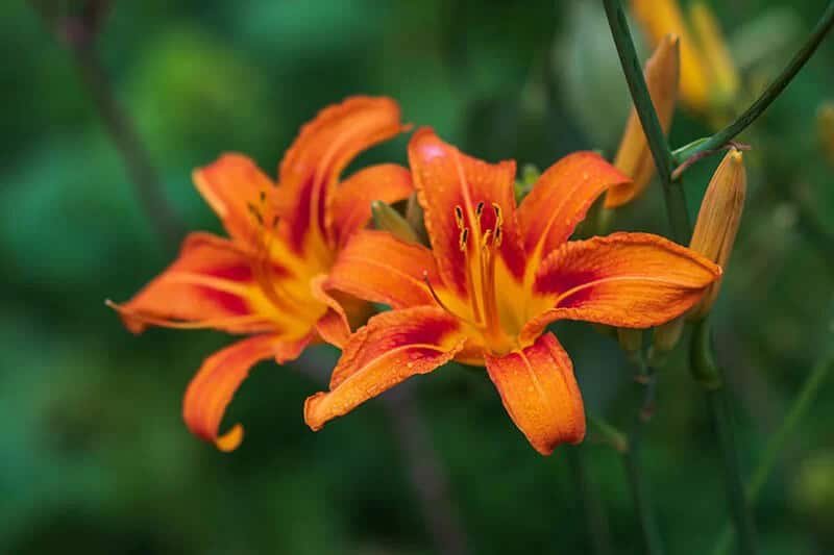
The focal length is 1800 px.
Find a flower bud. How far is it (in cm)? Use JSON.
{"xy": [634, 130], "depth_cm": 54.4}
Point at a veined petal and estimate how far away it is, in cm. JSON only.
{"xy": [619, 281], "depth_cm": 50.2}
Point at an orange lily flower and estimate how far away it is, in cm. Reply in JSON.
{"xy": [501, 285], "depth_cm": 56.9}
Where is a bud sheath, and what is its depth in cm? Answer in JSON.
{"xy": [720, 220], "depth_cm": 49.7}
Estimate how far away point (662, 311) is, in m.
0.492
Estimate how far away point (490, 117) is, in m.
0.704
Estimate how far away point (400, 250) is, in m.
0.544
